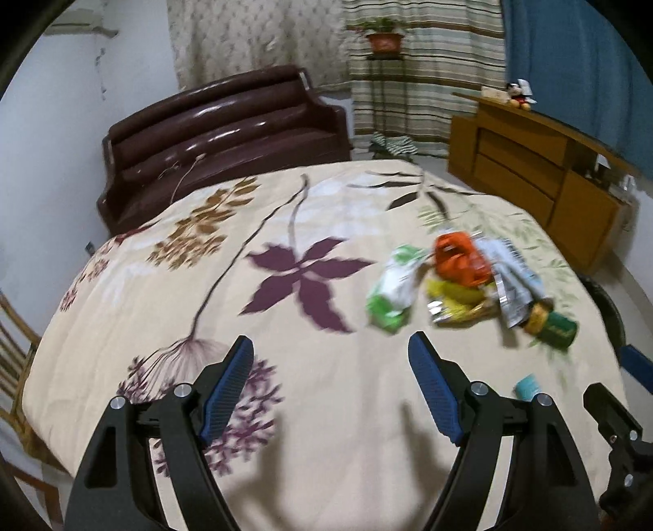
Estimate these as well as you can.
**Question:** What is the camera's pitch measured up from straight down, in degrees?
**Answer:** 48

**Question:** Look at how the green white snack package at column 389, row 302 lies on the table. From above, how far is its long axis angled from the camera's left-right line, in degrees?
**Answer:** 58

